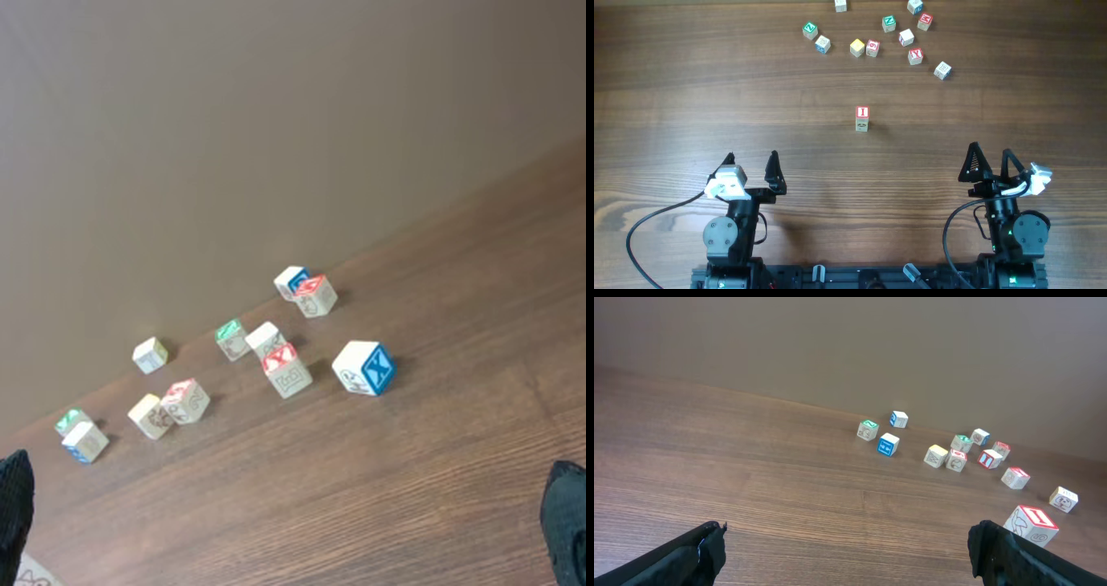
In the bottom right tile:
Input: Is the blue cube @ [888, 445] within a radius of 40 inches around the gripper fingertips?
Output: Yes.
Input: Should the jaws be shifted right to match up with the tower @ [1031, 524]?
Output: Yes.
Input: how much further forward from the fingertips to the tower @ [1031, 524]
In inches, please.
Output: 5.4 inches.
